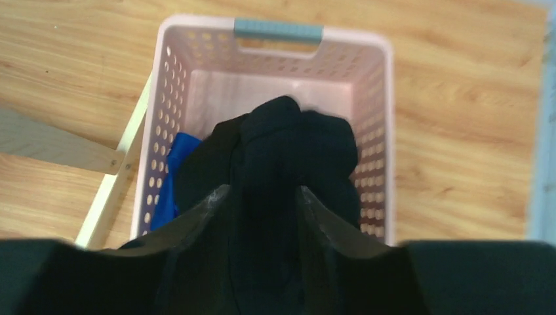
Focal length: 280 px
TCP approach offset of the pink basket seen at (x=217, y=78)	19.4 centimeters
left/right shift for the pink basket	left: 6.1 centimeters
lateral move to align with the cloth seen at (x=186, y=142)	left: 8.1 centimeters
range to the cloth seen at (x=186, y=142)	27.4 centimeters
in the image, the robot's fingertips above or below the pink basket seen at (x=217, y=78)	below
